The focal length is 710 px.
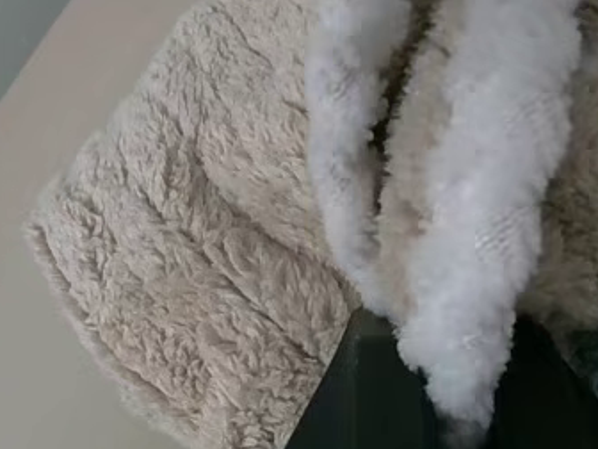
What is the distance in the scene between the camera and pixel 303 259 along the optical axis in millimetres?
99

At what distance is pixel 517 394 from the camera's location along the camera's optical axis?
61mm

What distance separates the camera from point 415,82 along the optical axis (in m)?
0.068

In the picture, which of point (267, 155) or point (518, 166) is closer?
point (518, 166)

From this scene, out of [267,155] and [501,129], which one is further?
[267,155]

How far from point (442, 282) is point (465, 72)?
0.019 m

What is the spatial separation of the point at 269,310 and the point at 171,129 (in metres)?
0.032

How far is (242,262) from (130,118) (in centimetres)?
3.1

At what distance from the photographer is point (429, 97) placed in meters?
0.066

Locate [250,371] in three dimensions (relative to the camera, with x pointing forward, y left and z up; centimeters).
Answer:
(9.6, 0.6, -2.0)

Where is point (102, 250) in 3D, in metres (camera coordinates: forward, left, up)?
(0.114, 0.031, -0.004)

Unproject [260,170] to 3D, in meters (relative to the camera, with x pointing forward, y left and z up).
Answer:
(0.100, 0.005, 0.008)

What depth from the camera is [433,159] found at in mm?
64

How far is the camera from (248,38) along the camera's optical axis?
0.338 ft

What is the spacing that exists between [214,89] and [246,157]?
0.012 meters

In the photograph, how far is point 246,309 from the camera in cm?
10.0

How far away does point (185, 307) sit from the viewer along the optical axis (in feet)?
0.346

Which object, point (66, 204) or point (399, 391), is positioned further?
point (66, 204)

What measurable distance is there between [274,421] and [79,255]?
0.046 metres

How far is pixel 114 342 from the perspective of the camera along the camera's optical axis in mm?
112

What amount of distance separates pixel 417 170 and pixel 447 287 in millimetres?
12
